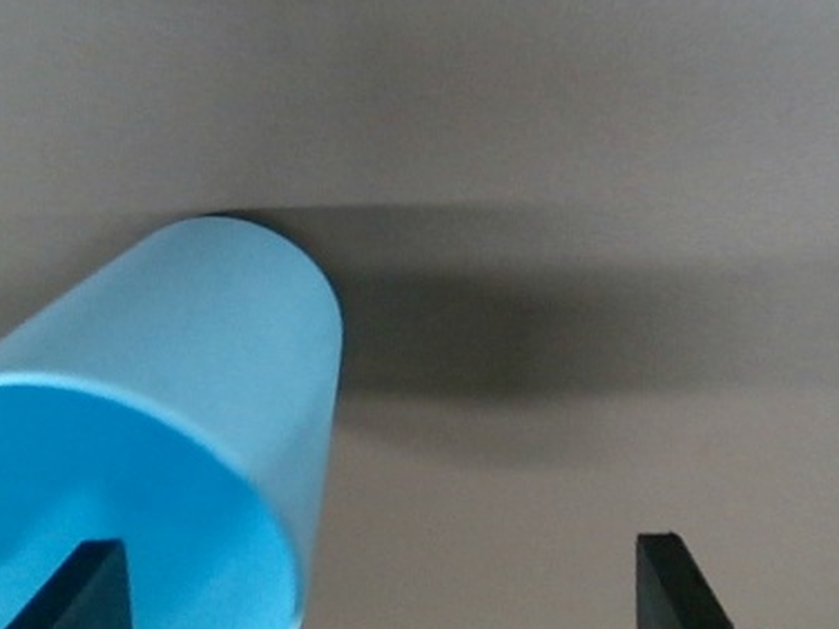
Give the horizontal offset in the image from the fingertips to the cup at pixel (157, 462). (in cm) Format: JSON Use signs: + is right.
Answer:
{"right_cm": -5.6}
What is the remaining forward travel for the fingers to reach the cup at pixel (157, 462)? (in cm) Format: JSON
Answer:
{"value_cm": 3.9}
